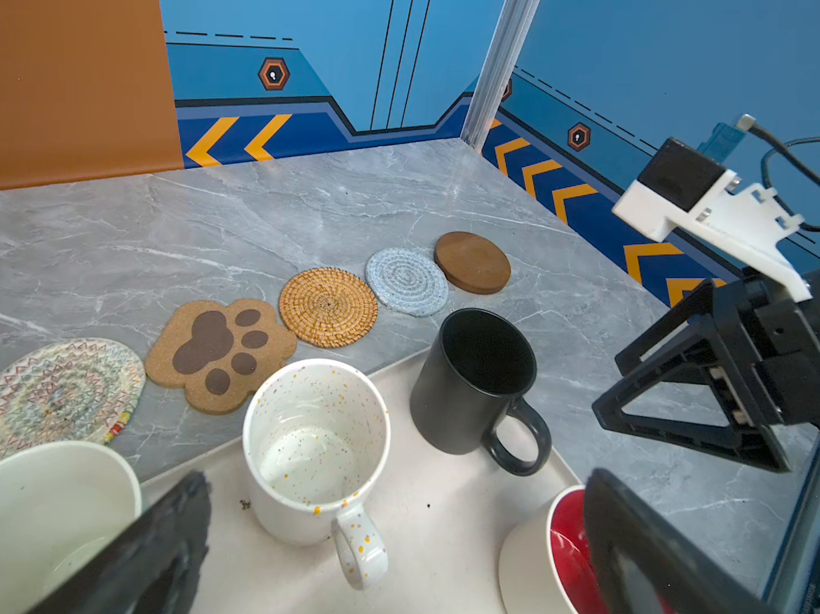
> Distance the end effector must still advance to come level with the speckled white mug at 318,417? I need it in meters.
0.169 meters
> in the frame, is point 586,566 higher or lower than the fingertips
lower
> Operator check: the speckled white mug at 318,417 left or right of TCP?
left
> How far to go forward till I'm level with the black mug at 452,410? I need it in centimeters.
16.7 centimeters
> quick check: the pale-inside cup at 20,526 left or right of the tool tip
left
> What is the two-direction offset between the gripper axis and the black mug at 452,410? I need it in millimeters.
46 millimeters right / 142 millimeters down
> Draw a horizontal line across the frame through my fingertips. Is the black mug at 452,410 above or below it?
above
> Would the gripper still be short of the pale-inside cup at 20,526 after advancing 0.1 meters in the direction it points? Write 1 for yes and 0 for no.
0
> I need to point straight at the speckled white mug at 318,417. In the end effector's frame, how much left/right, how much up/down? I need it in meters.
0.062 meters left / 0.149 meters down
